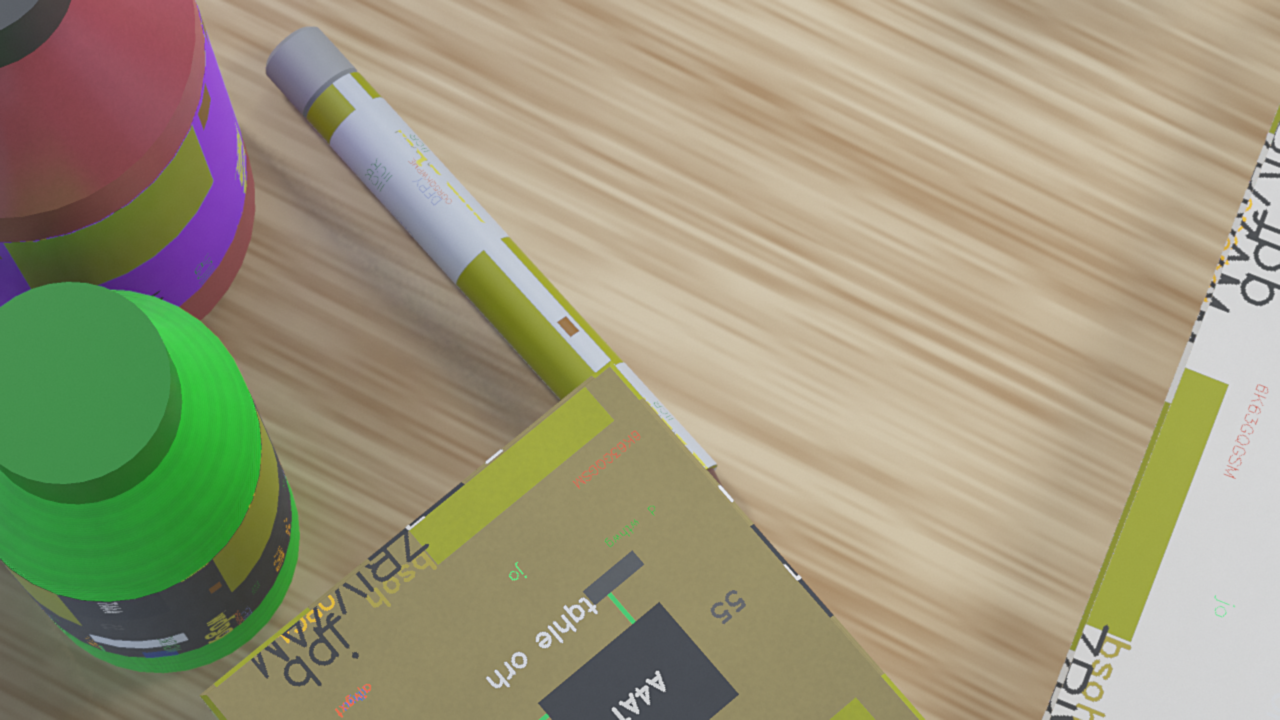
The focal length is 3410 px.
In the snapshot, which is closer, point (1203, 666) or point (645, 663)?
point (645, 663)

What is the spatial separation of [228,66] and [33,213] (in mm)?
103

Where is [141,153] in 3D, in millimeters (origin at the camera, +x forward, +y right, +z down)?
(519, -76, -31)

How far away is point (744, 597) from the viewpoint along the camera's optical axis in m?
0.459

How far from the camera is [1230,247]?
604 mm

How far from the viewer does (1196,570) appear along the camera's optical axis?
22.26 inches

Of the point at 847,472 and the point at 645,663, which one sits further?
the point at 847,472

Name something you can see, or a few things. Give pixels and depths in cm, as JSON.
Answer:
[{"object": "marker", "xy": [448, 220], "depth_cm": 59.3}]

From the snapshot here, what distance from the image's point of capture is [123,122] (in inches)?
20.27

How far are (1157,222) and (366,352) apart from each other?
142mm

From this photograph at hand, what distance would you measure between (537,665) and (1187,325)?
18.8cm

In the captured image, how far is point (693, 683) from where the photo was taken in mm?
456

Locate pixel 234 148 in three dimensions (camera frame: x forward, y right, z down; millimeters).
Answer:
(574, -68, -36)

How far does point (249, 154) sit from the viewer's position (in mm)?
609

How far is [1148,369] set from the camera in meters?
0.599

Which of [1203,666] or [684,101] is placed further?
[684,101]

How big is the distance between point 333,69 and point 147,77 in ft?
0.287

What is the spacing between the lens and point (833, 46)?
615mm
